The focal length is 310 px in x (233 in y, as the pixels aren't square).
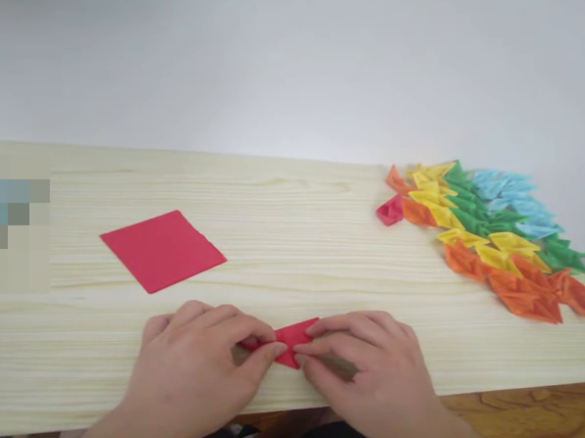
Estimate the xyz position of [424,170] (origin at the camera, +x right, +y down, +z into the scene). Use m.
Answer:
(0.194, -0.092, 0.479)

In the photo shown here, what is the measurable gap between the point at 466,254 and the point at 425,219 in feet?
0.260

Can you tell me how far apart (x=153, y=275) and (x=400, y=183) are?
351 mm

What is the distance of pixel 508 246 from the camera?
0.396 metres

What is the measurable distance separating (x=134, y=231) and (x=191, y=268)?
84mm

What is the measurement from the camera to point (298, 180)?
43.1 centimetres

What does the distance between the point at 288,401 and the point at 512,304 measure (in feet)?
0.923

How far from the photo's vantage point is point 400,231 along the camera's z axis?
0.394 metres

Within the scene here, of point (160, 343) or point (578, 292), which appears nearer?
point (160, 343)

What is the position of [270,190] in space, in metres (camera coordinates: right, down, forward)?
(-0.028, -0.046, 0.411)

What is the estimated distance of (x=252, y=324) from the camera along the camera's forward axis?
0.235m

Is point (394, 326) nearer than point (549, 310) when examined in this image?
Yes

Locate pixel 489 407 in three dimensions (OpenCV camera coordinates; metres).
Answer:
(0.624, 0.781, 0.822)

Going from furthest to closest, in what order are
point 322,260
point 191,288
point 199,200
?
point 199,200
point 322,260
point 191,288

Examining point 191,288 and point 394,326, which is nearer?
point 394,326

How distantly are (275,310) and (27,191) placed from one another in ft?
0.985

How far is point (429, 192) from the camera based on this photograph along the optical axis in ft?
1.416

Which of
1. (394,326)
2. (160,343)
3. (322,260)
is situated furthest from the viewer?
(322,260)

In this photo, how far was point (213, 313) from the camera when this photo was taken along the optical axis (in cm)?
24.1

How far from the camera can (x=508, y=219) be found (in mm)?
423

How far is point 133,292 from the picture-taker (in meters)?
0.283

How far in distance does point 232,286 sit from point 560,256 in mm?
416

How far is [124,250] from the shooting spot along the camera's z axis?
31.4 cm
